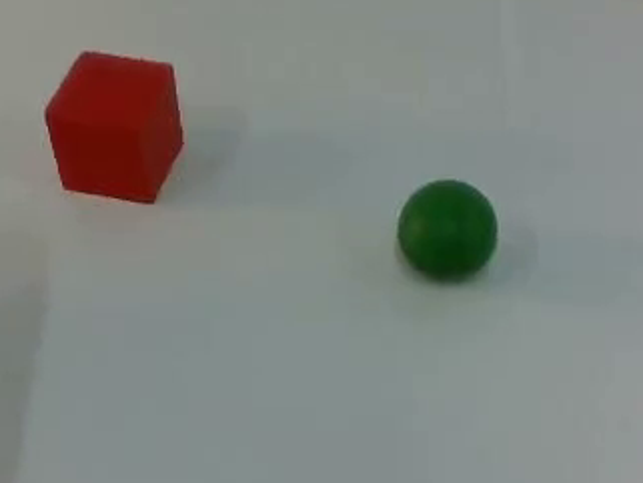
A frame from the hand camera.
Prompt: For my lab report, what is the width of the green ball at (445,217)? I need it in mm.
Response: Close to 42 mm.

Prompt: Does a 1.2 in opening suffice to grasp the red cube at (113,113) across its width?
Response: no

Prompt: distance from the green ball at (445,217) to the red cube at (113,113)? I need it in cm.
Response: About 16.0 cm, straight-line.

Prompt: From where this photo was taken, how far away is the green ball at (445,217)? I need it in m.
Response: Roughly 0.519 m.

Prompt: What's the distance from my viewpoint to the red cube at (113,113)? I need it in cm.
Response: It's about 56.0 cm away.

